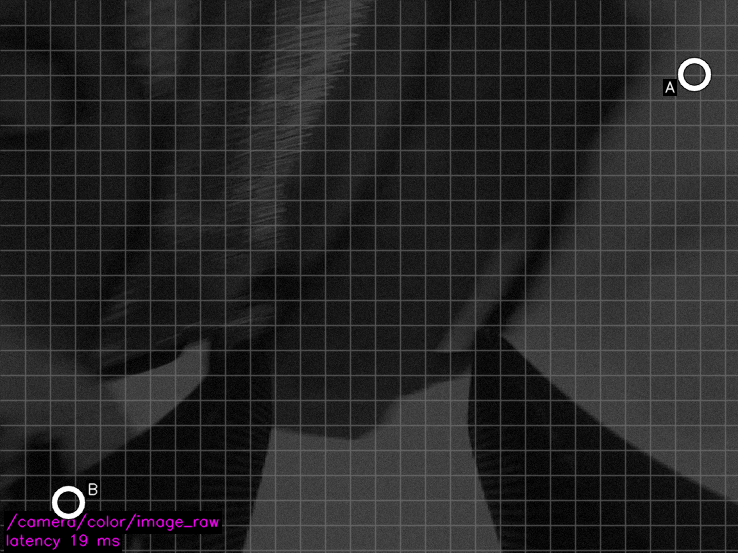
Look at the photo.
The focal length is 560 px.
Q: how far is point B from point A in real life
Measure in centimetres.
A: Approx. 25.4 centimeters
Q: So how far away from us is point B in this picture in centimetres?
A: Approx. 6.5 centimeters
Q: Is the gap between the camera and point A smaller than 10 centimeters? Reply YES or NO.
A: NO
